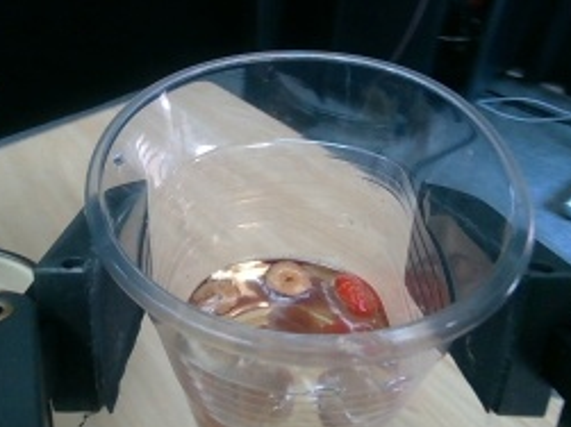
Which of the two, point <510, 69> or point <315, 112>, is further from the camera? point <510, 69>
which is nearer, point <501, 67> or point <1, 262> point <1, 262>
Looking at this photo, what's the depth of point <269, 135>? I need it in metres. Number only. 0.13
